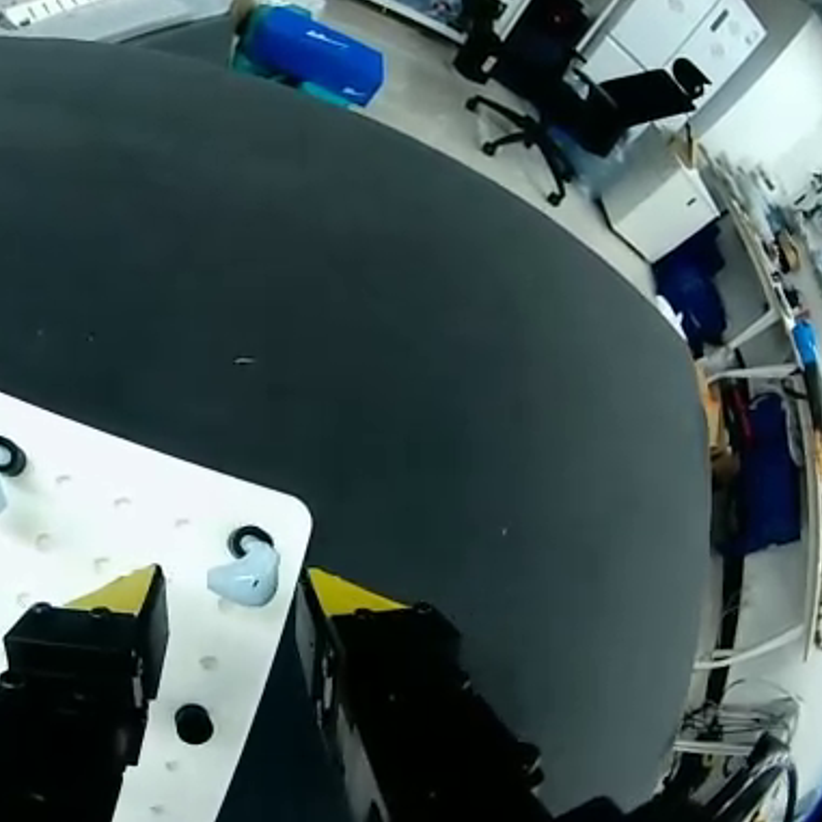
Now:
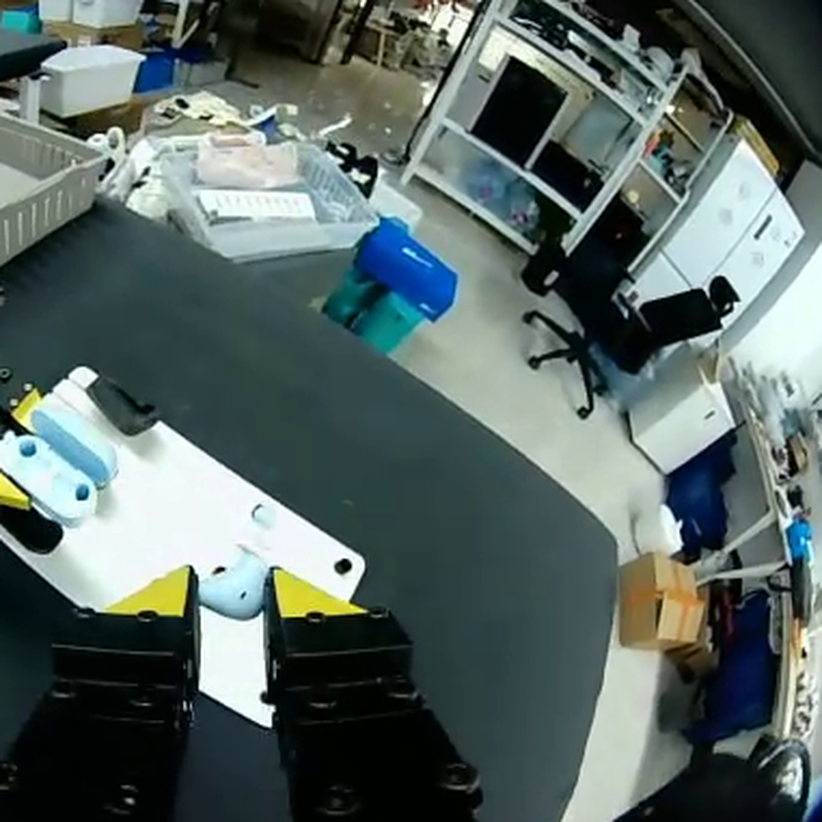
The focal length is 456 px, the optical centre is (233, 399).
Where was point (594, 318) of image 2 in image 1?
[547, 101]
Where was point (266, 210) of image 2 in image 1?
[97, 1]
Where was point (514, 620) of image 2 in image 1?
[612, 520]
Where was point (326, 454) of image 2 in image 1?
[177, 264]
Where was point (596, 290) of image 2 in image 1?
[544, 72]
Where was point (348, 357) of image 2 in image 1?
[207, 93]
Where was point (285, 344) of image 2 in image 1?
[79, 100]
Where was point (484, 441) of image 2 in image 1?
[494, 200]
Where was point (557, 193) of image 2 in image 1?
out of view
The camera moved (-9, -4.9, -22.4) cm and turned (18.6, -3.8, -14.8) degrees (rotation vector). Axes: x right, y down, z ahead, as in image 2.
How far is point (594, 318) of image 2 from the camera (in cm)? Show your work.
Match in image 1: (547, 101)
Lens distortion: too large to triangulate
Estimated depth ≈ 170.5 cm
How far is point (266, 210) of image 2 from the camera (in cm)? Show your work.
Match in image 1: (97, 1)
Lens distortion: too large to triangulate
Estimated depth ≈ 81.2 cm
